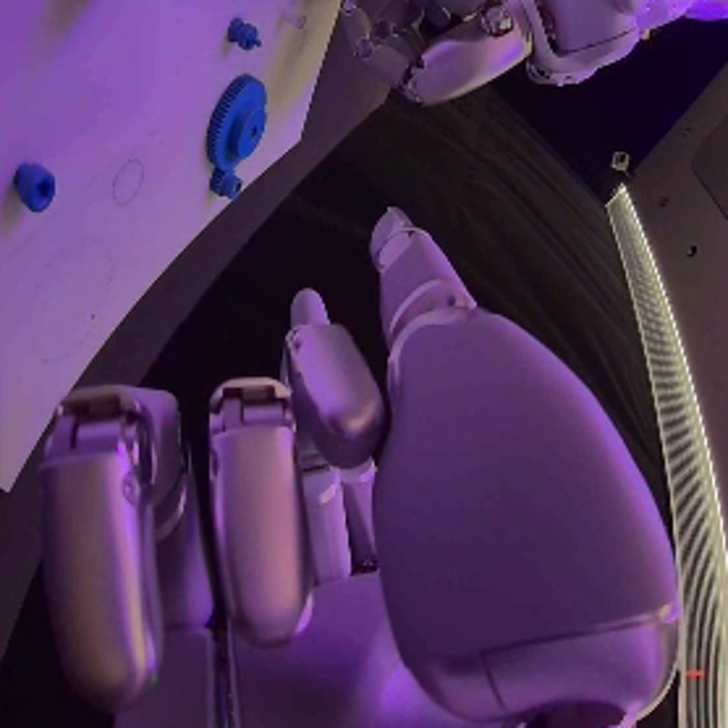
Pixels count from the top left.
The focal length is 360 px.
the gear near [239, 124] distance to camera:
0.23 meters
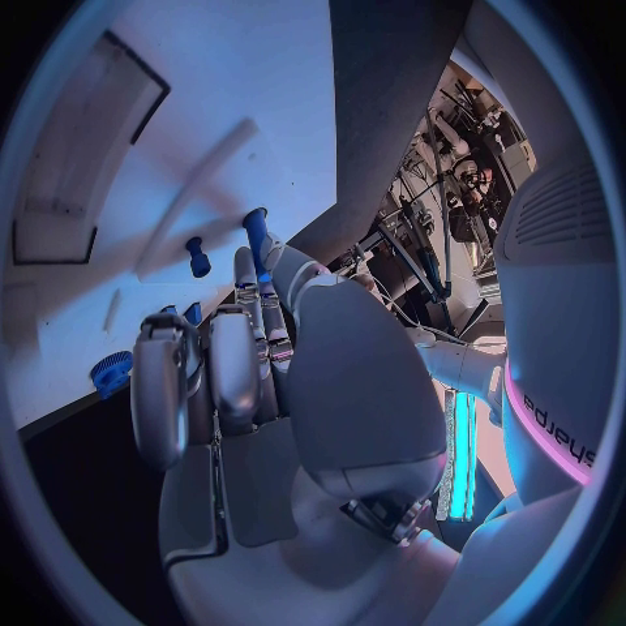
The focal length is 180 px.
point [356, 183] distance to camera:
0.20 meters
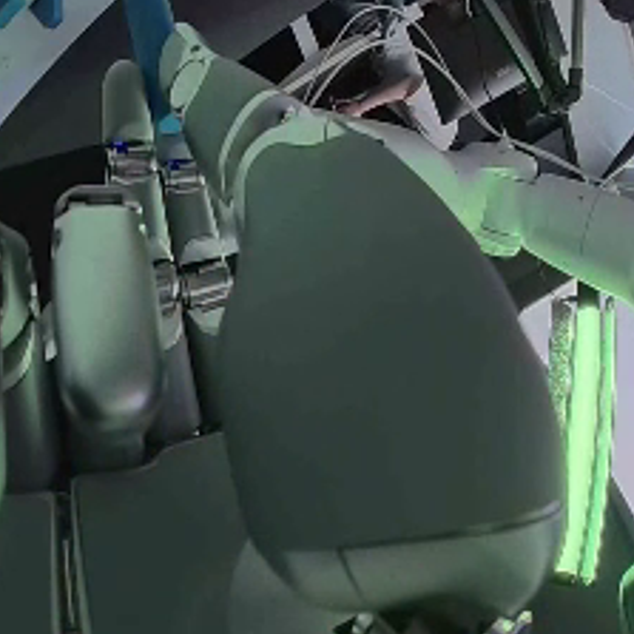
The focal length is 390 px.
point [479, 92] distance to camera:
1.26 meters
